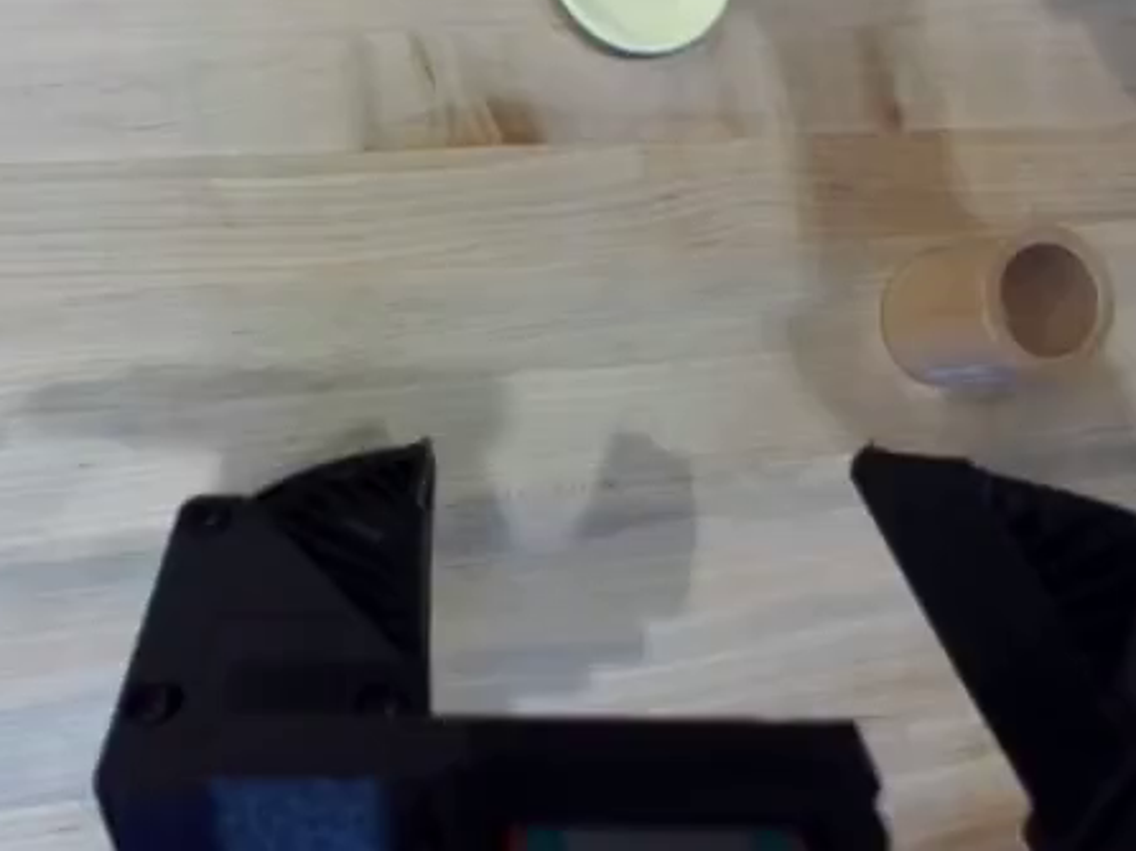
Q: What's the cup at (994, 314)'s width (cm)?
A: 5.5 cm
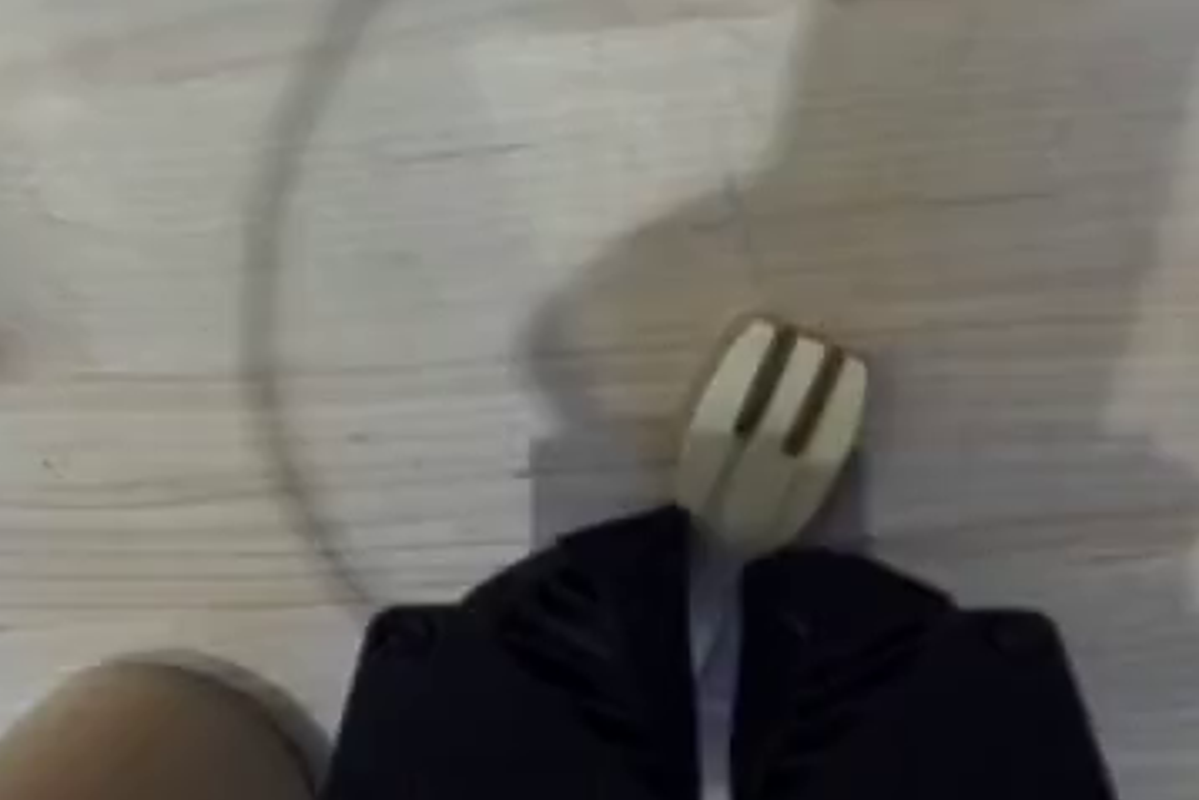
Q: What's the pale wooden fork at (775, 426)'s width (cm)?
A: 2.8 cm
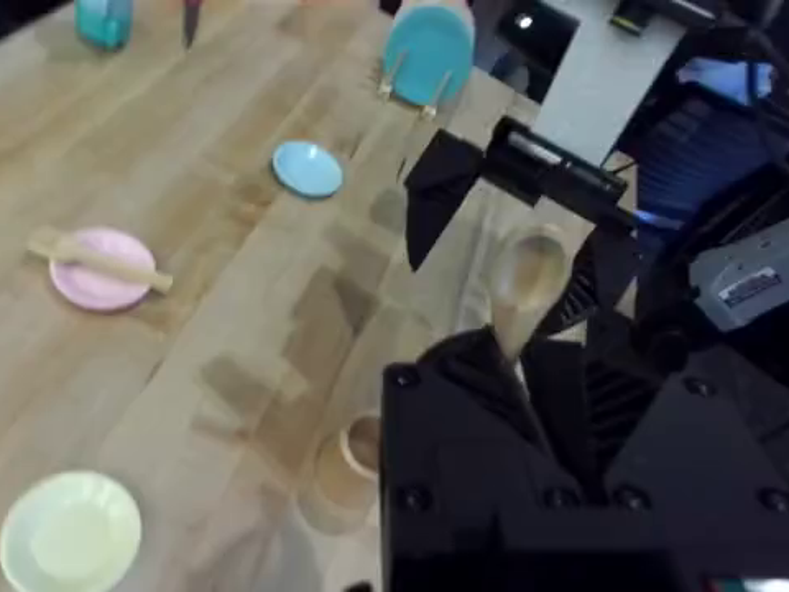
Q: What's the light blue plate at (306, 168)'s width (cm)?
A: 8.0 cm
